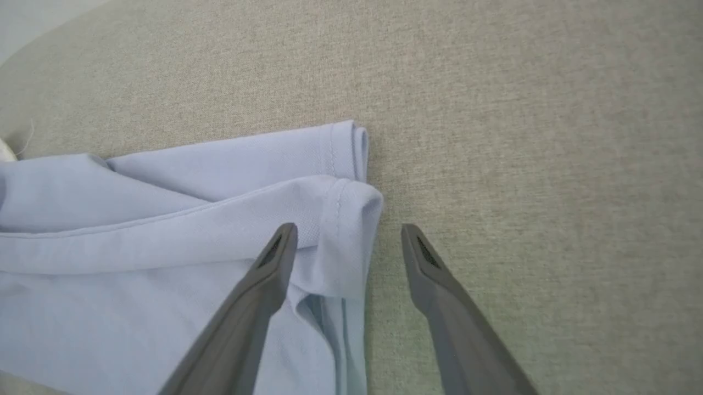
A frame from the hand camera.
Depth order question: does pixel (366, 324) come after pixel (175, 294) going away from the camera? True or false?
False.
Out of pixel (589, 65) and pixel (116, 235), which one is the farther away?
Pixel (116, 235).
Which one is closer to the lens, pixel (308, 343) or pixel (74, 241), in this image?
Pixel (308, 343).
depth from camera for pixel (586, 174)
4.5 in.
How far apart, point to point, are pixel (308, 343) and pixel (589, 65)?
7.5 in.
How much is the distance from pixel (366, 324) to pixel (116, 235)?
6.1 in.
